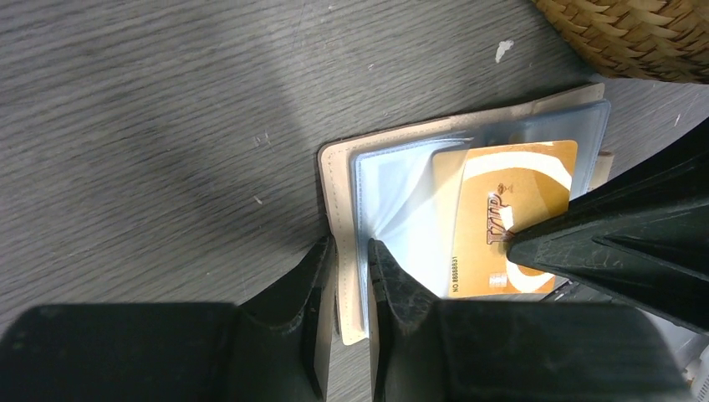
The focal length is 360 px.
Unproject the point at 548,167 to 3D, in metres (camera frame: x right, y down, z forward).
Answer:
(0.082, -0.014, 0.152)

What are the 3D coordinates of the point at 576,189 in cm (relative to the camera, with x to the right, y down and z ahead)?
(12.2, -0.7, 19.7)

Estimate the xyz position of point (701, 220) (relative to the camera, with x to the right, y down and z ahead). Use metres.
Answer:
(0.121, 0.007, 0.125)

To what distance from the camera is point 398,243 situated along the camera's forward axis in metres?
0.161

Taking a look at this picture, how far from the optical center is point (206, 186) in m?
0.118

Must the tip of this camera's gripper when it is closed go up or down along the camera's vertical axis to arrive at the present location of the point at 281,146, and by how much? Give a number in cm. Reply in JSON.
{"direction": "up", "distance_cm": 3.7}

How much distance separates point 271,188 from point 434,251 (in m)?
0.083

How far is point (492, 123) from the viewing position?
0.162 m

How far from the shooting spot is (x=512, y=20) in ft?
0.477

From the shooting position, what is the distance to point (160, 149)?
0.351 feet

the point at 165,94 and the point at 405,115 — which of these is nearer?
the point at 165,94

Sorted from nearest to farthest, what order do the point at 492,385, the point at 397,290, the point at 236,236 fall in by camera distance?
1. the point at 492,385
2. the point at 397,290
3. the point at 236,236

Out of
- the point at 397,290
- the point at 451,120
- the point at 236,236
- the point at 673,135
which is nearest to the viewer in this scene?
the point at 397,290

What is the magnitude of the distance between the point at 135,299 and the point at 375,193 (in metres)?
0.095

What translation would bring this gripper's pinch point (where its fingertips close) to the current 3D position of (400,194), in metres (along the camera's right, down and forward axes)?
(0.022, -0.021, 0.002)

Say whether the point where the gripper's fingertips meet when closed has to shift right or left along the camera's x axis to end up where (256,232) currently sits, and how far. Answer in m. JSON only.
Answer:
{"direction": "left", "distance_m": 0.033}

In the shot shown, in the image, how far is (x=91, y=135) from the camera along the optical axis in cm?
9.8

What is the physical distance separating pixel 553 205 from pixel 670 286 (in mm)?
54

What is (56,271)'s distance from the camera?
10.8 cm

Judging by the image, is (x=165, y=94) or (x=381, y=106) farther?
(x=381, y=106)

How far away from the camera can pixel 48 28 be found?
8.5cm

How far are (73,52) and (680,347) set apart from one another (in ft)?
2.516

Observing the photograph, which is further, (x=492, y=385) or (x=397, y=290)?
(x=397, y=290)

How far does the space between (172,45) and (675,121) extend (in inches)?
12.13

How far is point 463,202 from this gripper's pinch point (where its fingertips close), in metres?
0.055

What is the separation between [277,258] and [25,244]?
76 mm

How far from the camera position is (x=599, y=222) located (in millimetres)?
139
